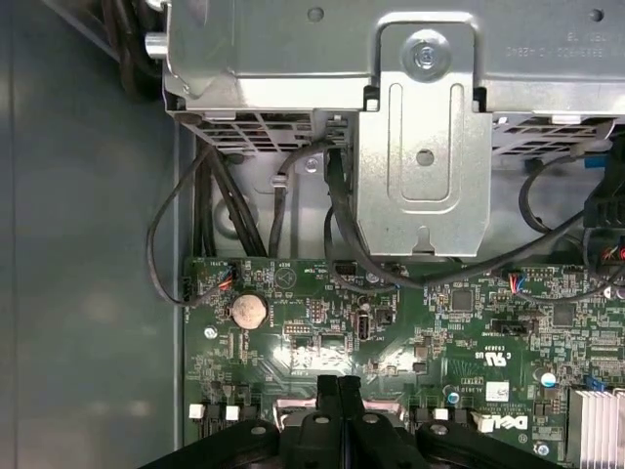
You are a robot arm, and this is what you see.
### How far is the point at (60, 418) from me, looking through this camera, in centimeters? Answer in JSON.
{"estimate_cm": 12.3}

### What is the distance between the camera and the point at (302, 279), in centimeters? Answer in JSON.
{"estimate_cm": 22.5}

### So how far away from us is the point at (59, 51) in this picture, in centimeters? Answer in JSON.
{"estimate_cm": 12.1}

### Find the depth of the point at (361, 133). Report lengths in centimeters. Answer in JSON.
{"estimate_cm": 14.1}

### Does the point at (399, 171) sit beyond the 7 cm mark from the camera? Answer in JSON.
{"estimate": true}

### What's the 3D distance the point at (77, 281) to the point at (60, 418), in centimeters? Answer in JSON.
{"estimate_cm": 4.4}

